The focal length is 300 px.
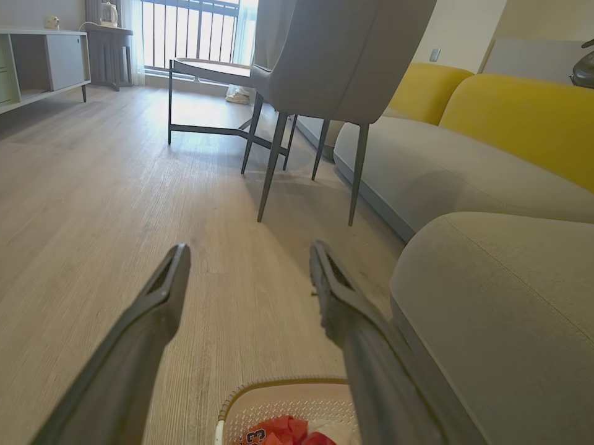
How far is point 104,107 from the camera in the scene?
2.275 metres

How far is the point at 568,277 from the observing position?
51.2 centimetres

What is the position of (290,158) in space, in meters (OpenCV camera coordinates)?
(-0.045, -0.413, 1.940)

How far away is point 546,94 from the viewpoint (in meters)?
1.449

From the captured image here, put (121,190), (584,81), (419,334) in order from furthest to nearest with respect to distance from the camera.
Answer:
(584,81)
(121,190)
(419,334)

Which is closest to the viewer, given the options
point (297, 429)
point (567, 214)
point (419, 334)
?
point (297, 429)

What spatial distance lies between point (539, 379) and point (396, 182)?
89.4cm

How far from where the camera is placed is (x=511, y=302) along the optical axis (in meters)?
0.517

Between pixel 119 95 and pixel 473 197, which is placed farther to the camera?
pixel 119 95

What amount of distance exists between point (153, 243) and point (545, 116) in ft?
5.626

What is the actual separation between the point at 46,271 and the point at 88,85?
309.4 cm

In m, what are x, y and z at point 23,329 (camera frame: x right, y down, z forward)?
(-0.606, 0.241, 0.597)

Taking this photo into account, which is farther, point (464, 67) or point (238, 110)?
point (238, 110)

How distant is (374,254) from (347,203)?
0.423m

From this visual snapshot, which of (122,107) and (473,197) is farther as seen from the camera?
(122,107)

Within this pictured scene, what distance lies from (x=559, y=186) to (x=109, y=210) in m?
1.539

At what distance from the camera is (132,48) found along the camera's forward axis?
10.066 feet

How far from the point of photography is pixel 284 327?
2.527 feet

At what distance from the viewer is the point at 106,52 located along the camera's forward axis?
283.8 centimetres

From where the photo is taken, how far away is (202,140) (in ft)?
6.410

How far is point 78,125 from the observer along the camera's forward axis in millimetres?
1798

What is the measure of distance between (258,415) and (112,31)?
11.646 feet

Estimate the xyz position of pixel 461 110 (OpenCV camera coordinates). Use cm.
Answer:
(94.6, -65.2, 185.0)
